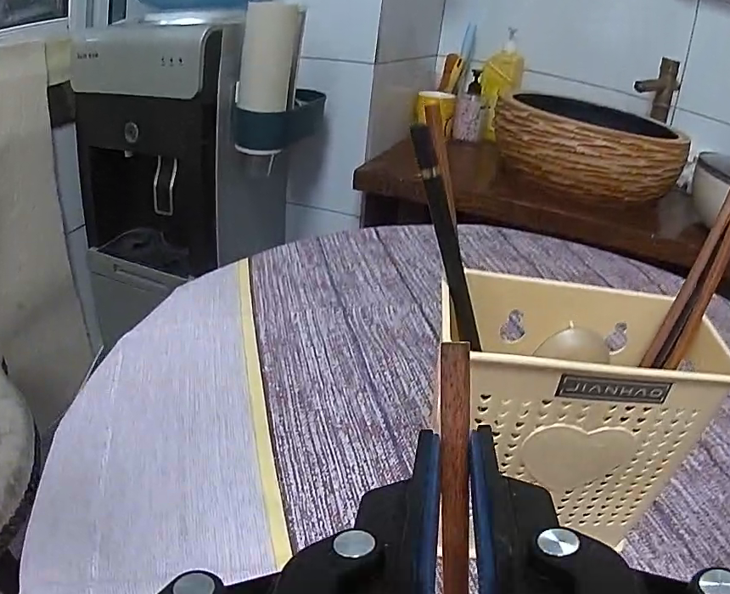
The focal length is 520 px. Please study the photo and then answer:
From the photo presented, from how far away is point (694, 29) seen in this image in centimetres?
90.0

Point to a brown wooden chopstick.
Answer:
[455, 419]

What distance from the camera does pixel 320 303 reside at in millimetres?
499

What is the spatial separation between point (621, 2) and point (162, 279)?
44.31 inches

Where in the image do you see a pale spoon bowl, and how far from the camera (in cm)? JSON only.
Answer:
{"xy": [572, 344], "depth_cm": 25.9}

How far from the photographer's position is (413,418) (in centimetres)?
37.9

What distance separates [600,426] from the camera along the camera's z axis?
210 millimetres

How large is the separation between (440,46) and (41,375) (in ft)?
3.754

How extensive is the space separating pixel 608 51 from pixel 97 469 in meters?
1.225

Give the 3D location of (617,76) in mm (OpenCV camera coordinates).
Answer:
(567, -524, 1029)

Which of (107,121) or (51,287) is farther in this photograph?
(51,287)

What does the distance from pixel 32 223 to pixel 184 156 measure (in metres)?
0.335

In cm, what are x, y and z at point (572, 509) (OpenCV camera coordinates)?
(10.9, 11.5, 24.8)

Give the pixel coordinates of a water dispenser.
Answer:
(173, 147)

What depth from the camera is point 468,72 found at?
112.7cm

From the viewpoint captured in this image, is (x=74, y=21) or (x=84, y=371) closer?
(x=74, y=21)

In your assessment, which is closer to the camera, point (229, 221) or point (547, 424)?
point (547, 424)

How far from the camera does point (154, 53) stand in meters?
0.674

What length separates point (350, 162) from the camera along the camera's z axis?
0.966 metres

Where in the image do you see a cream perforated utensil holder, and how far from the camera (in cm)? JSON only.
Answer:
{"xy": [589, 419], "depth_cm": 20.8}

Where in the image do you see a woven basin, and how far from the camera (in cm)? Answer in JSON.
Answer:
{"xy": [593, 147], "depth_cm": 74.9}

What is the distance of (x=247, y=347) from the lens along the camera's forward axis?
43.5 cm
